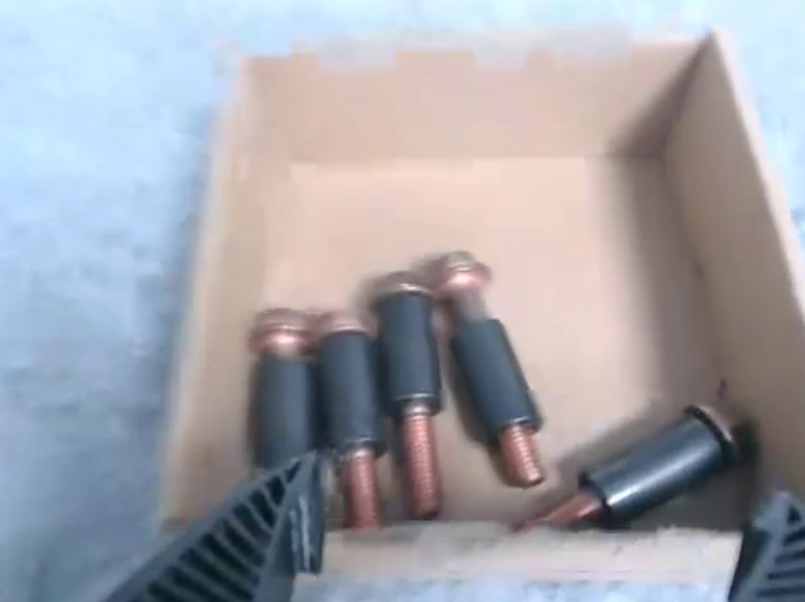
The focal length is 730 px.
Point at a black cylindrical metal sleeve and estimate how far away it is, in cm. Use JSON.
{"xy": [487, 362], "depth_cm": 21.5}
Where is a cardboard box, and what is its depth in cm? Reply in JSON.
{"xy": [603, 173], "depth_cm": 27.0}
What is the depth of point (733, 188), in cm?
21.6
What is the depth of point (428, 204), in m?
0.27
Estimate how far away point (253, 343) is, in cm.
22.6
